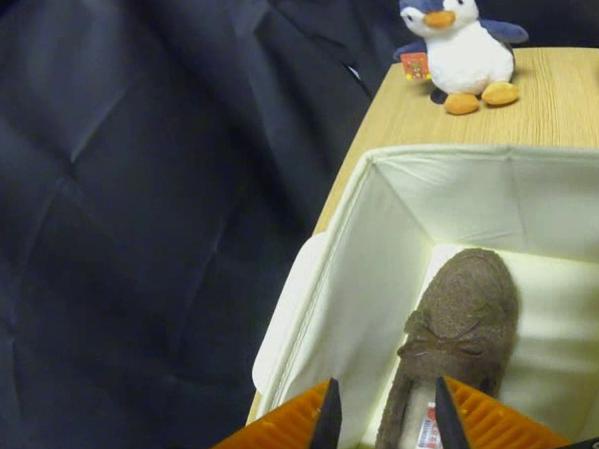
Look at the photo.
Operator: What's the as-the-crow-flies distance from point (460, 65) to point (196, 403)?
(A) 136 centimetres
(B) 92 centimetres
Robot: (B)
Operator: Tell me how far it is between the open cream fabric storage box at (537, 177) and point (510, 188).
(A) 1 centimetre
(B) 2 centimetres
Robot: (B)
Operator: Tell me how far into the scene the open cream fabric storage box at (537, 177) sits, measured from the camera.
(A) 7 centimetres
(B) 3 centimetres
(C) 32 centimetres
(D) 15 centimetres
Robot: (D)
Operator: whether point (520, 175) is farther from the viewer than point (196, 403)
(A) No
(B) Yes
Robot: (A)
